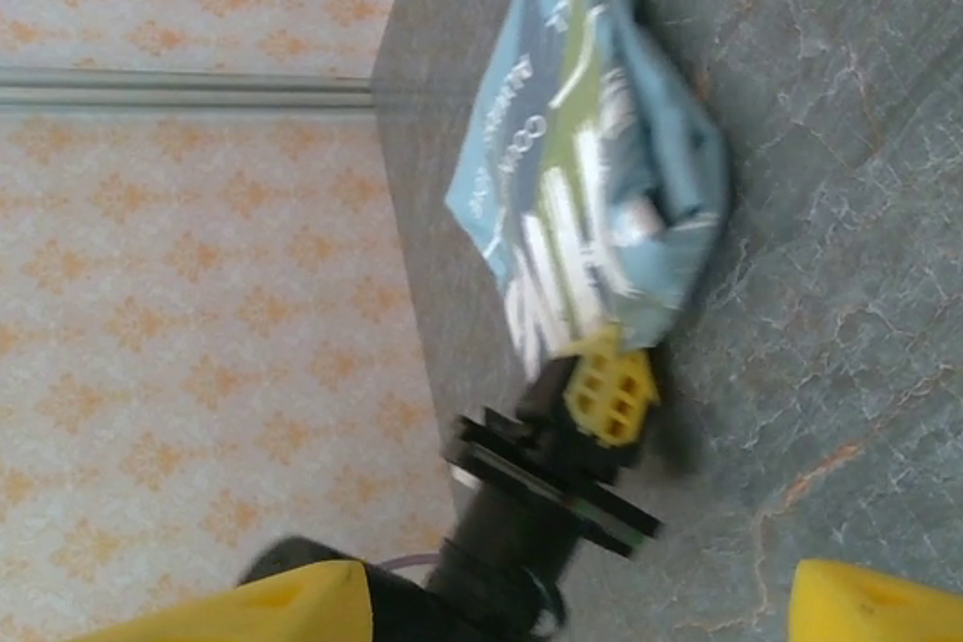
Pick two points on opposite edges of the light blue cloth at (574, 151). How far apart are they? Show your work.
Real size ≈ 20.1 cm
Opposite edges: (509, 12), (662, 336)
Size in pixels = √((662 − 509)² + (336 − 12)²) = 358 px
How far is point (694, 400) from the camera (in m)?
0.355
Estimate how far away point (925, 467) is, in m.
0.243
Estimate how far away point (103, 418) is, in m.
0.689
